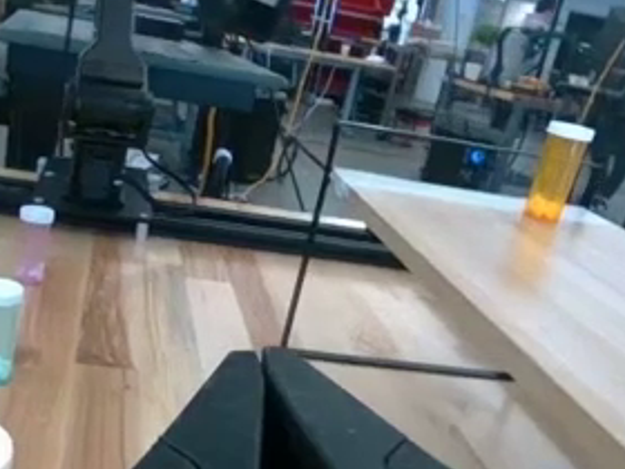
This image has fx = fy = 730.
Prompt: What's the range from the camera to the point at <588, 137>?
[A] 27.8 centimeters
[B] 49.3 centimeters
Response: B

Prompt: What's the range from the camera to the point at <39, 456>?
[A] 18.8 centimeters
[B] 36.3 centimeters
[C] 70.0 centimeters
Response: B

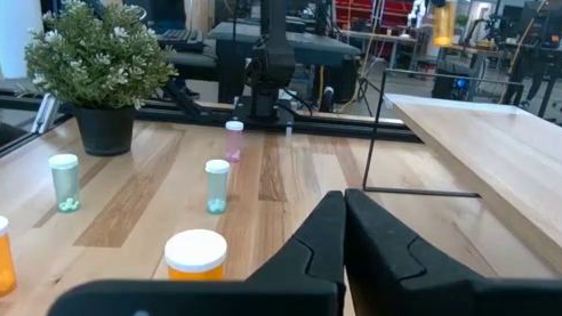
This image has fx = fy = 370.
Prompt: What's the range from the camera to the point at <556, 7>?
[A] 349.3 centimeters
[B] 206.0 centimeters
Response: A

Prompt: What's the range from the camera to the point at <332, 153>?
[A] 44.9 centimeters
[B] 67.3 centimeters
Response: B

